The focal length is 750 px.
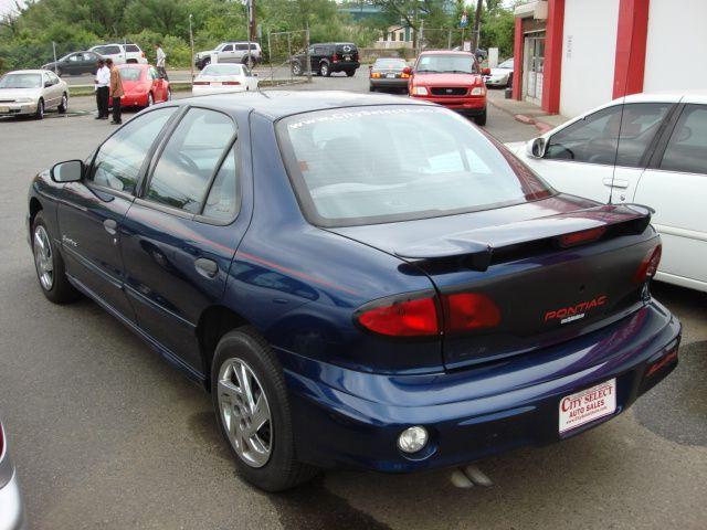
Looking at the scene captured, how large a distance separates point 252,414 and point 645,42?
1407 cm

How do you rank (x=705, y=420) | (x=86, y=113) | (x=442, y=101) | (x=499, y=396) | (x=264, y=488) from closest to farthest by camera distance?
(x=499, y=396)
(x=264, y=488)
(x=705, y=420)
(x=442, y=101)
(x=86, y=113)

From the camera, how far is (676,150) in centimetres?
512

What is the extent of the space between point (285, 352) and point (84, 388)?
1.94 metres

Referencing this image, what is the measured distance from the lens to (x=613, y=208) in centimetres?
326

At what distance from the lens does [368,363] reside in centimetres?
258

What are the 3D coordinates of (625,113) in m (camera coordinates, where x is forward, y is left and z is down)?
(5.61, -2.04, -1.14)

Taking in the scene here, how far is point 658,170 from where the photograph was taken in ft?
16.9

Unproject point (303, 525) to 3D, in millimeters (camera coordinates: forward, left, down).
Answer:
(2922, 196, 1014)

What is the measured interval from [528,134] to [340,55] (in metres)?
29.2

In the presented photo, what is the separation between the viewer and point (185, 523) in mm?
2955

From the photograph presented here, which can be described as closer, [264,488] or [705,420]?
[264,488]

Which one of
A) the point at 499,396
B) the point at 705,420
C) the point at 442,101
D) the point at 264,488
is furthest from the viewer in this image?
the point at 442,101

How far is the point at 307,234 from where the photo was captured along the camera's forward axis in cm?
291

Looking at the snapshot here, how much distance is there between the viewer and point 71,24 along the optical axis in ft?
207

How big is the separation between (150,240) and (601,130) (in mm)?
3703

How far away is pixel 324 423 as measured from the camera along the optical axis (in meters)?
2.62

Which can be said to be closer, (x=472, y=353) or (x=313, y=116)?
(x=472, y=353)

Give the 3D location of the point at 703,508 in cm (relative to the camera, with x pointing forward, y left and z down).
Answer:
(300, -140, 97)

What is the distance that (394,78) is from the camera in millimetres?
28875

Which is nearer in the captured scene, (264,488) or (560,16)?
(264,488)

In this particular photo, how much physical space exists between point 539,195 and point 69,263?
317cm

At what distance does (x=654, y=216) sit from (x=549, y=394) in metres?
2.95
